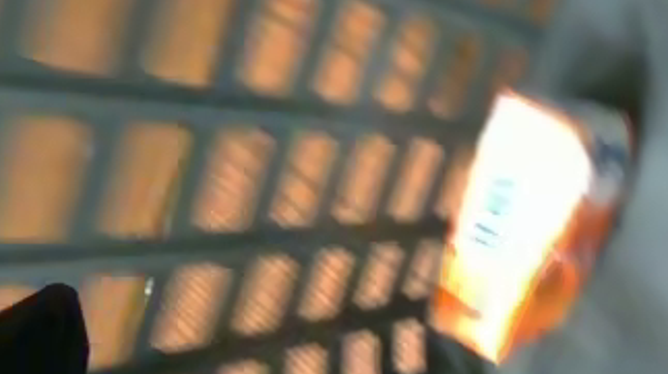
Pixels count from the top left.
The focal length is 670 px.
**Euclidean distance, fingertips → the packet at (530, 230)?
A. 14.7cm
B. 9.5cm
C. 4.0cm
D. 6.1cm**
B. 9.5cm

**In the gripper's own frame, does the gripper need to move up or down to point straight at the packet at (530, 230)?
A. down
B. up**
A. down

